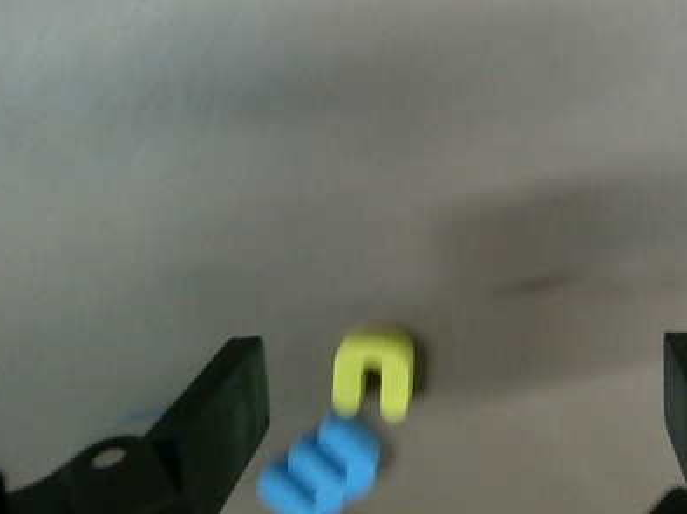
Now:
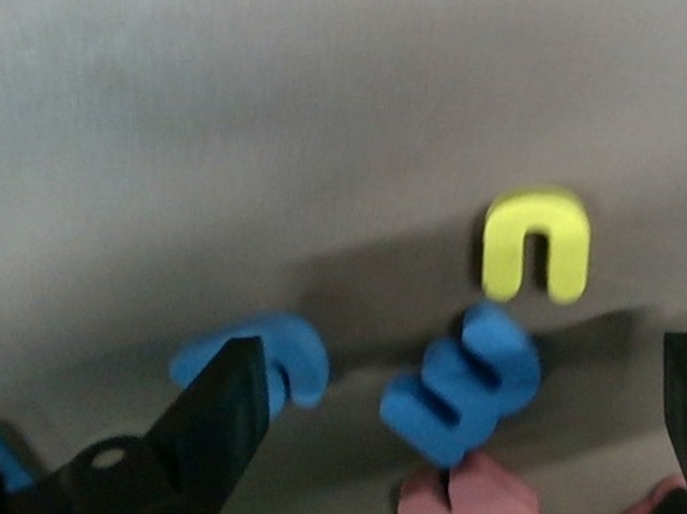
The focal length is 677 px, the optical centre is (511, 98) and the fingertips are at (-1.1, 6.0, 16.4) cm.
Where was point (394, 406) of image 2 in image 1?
[267, 486]
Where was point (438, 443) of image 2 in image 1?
out of view
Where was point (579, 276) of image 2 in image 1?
[401, 404]
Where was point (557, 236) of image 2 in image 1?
[385, 374]
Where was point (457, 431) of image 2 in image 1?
[315, 508]
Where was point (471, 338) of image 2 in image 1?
[324, 441]
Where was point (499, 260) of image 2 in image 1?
[343, 388]
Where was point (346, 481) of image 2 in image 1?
out of view
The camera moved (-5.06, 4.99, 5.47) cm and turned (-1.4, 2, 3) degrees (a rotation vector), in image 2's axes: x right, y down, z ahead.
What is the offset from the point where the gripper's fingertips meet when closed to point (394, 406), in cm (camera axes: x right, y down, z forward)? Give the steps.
Same point in image 1: (267, 486)
Lens distortion: small
Without the rotation = (267, 486) rotated by (1.4, -2, -3) degrees = (264, 482)
Parallax in x = 264 - 394 = -130 px
Pixels from centre = 264 - 511 = -247 px
Depth = (focal length * move right - pixels from centre * move ahead) / parallax = (677 * (-5.06) - (-247) * 5.47) / (-130) = (-3425.62 - (-1351.09)) / (-130) = -2074.53 / (-130) = 16.0 cm
Right of the camera = (x - centre x) * depth / focal length = (394 - 511) * 16.0 / 677 = -2.8 cm
Down from the camera = (y - centre y) * depth / focal length = (406 - 98) * 16.0 / 677 = 7.3 cm
Offset = (right, down, depth) - fingertips = (-2.8, 7.3, 16.0) - (-1.1, 6.0, 16.4) = (-1.7, 1.3, -0.4) cm
Is that point where the fingertips would close? maybe
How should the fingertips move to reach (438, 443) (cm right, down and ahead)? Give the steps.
Same point in image 1: out of view, so can't triangulate
Depth ≈ 15.8 cm
Right of the camera = (x - centre x) * depth / focal length = (438 - 511) * 15.8 / 677 = -1.7 cm
Down from the camera = (y - centre y) * depth / focal length = (443 - 98) * 15.8 / 677 = 8.1 cm
Offset = (right, down, depth) - fingertips = (-1.7, 8.1, 15.8) - (-1.1, 6.0, 16.4) = (-0.6, 2.1, -0.6) cm
Is that point where the fingertips would close? no
